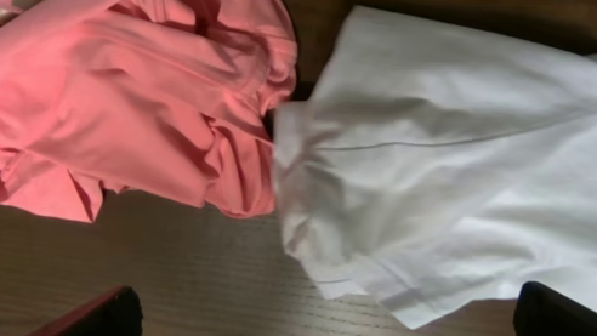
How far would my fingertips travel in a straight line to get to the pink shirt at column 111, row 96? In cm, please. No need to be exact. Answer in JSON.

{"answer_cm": 18}

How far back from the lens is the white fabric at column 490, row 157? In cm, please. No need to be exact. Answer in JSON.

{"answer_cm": 22}

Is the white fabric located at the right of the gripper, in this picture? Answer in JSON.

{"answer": true}

